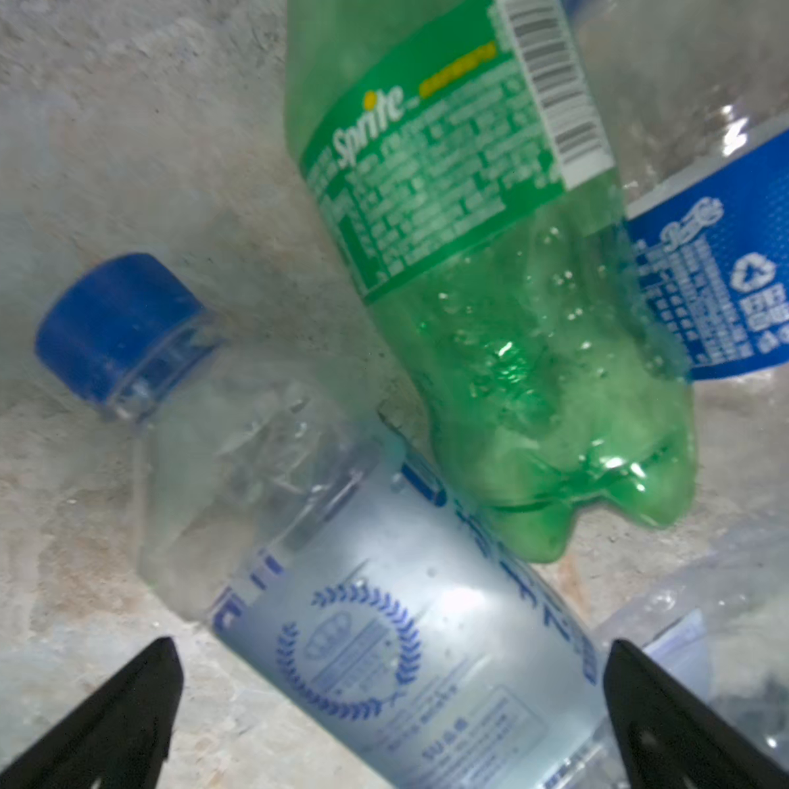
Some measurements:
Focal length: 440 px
If objects were handed over in order from the top of the image to the bottom, which of the blue cap near x=121, y=310 or the green bottle near x=446, y=138 would be handed over last? Answer: The blue cap
Horizontally speaking, is the green bottle near x=446, y=138 between the blue cap near x=121, y=310 and the left edge of the image? Answer: No
Sorting by position in the frame with the lowest in the image listed first, which of the blue cap near x=121, y=310 or the green bottle near x=446, y=138 comes first? Answer: The blue cap
In the camera's image, would moving the blue cap near x=121, y=310 straight to the right head it toward the green bottle near x=446, y=138? Answer: Yes
